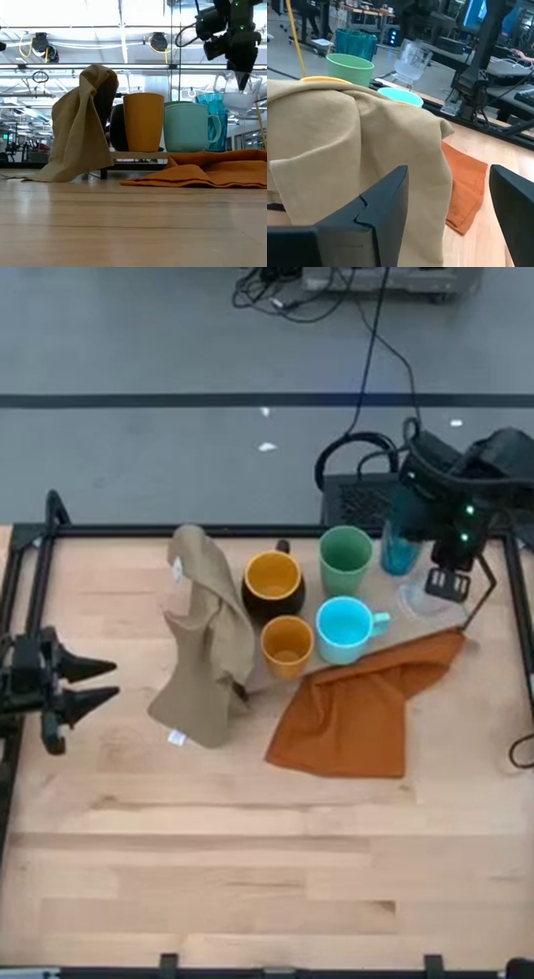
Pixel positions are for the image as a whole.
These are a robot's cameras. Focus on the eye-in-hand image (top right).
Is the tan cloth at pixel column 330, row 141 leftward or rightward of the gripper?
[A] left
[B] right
[A]

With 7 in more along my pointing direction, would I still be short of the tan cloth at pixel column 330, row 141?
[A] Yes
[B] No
[B]

